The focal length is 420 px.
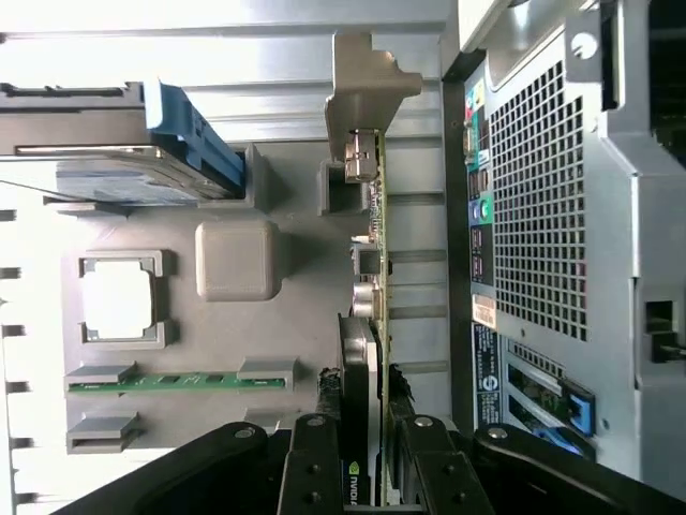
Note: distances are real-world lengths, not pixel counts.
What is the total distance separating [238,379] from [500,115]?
222 millimetres

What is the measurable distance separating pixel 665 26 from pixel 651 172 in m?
0.21

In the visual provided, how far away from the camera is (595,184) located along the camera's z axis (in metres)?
0.15

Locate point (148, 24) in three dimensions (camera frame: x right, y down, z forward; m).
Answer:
(-0.134, -0.165, 0.289)

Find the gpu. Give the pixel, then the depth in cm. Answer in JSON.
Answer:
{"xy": [368, 268], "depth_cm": 14.8}

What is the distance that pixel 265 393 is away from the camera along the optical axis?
29.1 centimetres

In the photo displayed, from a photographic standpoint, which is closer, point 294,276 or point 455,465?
point 455,465

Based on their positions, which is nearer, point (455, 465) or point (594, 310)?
point (455, 465)

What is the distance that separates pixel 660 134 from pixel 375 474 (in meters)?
0.29

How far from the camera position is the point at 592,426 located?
0.502 ft

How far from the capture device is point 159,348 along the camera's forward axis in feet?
0.90

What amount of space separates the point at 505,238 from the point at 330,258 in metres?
0.12

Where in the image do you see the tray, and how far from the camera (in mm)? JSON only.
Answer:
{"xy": [311, 231], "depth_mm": 291}

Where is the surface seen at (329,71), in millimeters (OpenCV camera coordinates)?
(-9, -133, 293)

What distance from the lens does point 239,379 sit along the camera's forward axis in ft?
0.89

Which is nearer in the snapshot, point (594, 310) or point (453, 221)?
point (594, 310)

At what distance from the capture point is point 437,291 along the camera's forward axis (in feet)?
0.98

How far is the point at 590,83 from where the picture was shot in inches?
5.67

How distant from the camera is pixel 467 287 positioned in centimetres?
28.3
